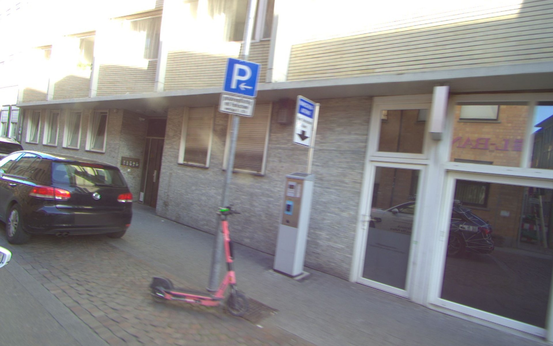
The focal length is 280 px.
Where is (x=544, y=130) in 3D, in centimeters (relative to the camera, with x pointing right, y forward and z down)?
(350, 373, -64)

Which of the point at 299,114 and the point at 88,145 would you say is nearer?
the point at 299,114

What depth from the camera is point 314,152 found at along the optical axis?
5.25 metres

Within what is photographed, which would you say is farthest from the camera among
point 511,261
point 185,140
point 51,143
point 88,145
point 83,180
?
point 51,143

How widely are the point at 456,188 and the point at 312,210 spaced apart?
230cm

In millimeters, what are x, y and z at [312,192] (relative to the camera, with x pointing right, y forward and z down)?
(597, 4886, 194)

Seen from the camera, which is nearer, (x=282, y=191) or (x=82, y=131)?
(x=282, y=191)

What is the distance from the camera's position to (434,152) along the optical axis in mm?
4289

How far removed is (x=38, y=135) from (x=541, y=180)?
55.4 feet

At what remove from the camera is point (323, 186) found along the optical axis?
5.19 metres

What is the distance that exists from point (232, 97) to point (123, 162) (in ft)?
25.9

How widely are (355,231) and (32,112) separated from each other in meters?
16.1

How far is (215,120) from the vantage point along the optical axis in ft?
23.3

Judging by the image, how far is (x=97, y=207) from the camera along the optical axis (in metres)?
4.84

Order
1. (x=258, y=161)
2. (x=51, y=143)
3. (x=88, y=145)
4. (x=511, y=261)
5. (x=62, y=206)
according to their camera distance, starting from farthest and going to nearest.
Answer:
(x=51, y=143) → (x=88, y=145) → (x=258, y=161) → (x=62, y=206) → (x=511, y=261)

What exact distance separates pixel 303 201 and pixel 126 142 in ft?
25.7

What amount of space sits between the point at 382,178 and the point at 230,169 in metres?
3.58

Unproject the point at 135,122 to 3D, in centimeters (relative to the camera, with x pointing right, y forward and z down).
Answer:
(-500, 998, -195)

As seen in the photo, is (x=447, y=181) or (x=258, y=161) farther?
(x=258, y=161)

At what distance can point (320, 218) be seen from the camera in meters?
5.19

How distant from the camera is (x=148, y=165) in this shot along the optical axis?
37.2 feet

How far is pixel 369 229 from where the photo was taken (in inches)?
186

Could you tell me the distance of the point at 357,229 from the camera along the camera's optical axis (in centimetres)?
477
